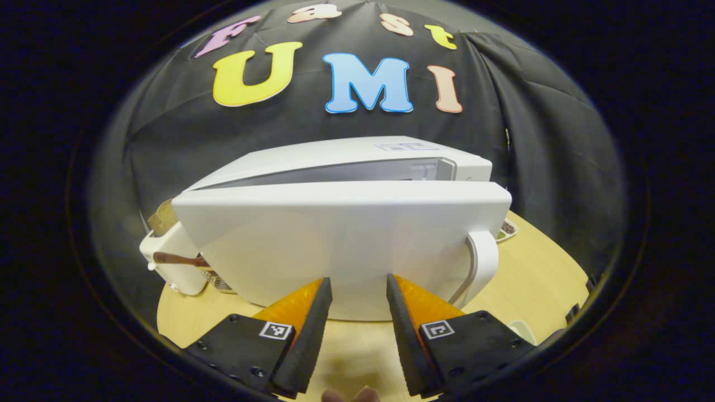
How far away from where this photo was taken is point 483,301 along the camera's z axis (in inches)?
9.33

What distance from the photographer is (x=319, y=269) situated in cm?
14.9

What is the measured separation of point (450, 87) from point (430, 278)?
0.967 m

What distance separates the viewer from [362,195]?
11.2cm

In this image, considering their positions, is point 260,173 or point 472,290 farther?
point 260,173

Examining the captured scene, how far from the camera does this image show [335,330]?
0.224 m

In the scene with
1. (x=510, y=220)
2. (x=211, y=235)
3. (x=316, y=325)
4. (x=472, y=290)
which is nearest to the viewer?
(x=316, y=325)

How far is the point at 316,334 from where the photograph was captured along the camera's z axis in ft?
0.244

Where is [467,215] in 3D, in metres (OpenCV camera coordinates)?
(0.081, 0.009, 0.114)

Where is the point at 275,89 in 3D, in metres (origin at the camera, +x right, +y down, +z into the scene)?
(-0.292, -0.462, 0.450)

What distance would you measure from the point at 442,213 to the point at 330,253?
0.091 m

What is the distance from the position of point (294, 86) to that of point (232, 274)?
0.661 metres

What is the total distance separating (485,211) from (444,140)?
31.09 inches

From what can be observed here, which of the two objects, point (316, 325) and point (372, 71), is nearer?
point (316, 325)

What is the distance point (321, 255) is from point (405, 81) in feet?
2.648

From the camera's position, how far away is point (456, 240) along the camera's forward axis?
0.413 ft

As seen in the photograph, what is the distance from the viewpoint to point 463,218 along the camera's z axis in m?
0.115

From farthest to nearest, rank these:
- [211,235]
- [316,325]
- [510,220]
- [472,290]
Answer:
[510,220] > [211,235] > [472,290] > [316,325]

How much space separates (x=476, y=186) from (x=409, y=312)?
116mm

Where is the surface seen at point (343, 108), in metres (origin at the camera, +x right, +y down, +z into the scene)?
(-0.056, -0.406, 0.571)

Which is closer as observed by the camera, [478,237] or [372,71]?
[478,237]

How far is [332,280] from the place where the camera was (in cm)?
15.8

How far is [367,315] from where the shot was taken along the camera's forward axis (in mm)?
211
